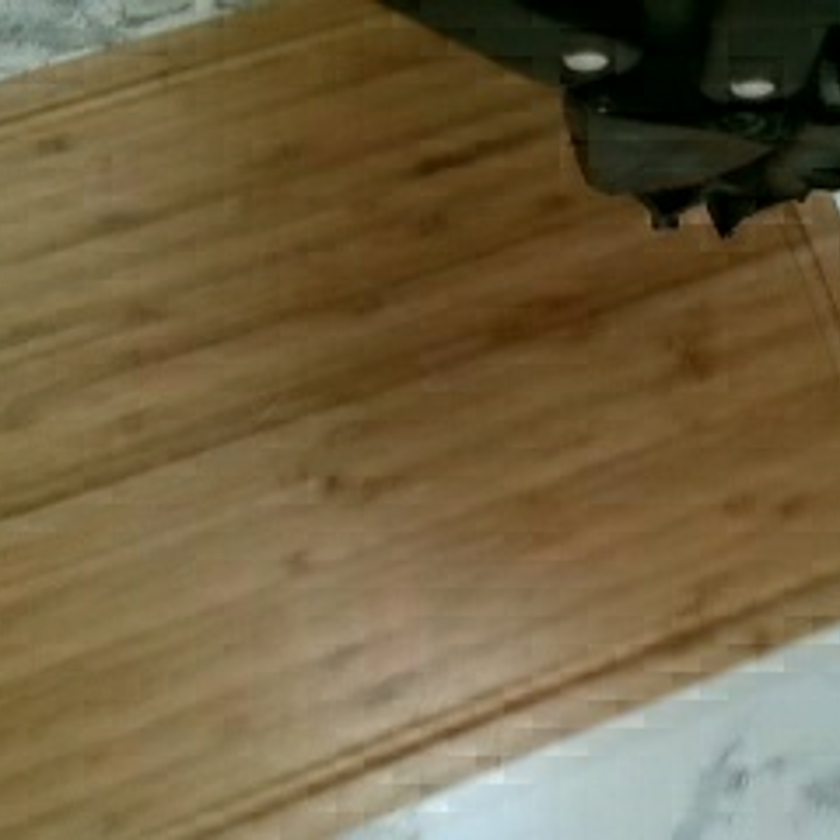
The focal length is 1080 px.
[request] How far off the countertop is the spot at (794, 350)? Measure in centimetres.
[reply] Its height is 1.5 centimetres.
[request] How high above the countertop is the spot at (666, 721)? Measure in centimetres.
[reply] Its height is 0.0 centimetres.
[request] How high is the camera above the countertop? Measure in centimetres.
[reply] It's 39.6 centimetres up.
